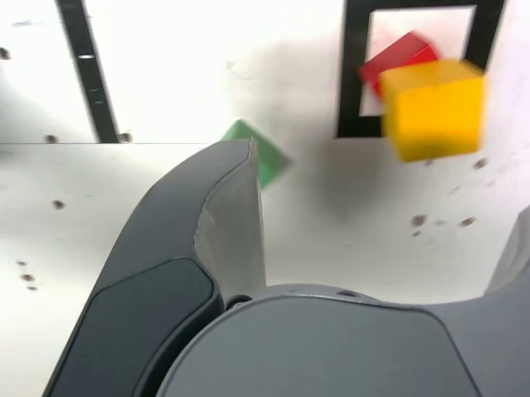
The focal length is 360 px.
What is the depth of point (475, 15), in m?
0.223
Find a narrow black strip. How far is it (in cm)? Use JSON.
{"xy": [93, 90], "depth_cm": 26.9}
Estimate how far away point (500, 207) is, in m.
0.291
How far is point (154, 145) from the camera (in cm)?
28.9
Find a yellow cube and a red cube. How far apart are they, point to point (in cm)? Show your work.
Yellow cube: at (433, 97), depth ~ 17.2 cm
Red cube: at (410, 50), depth ~ 21.1 cm
Gap across the image ~ 3.7 cm
Depth gap = 21.1 - 17.2 = 3.9 cm
Total distance = sqrt(gap across the image**2 + depth gap**2) = sqrt(3.7**2 + 3.9**2) = 5.4 cm
